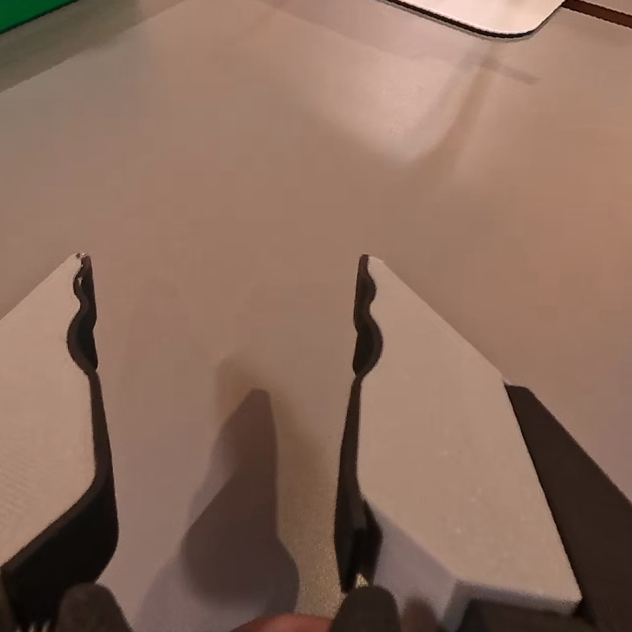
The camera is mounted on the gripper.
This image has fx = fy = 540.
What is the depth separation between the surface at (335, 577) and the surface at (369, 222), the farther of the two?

About 0.09 m.

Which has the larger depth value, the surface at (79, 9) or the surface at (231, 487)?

That's the surface at (79, 9).

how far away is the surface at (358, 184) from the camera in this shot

The camera is 0.27 m from the surface at (358, 184).

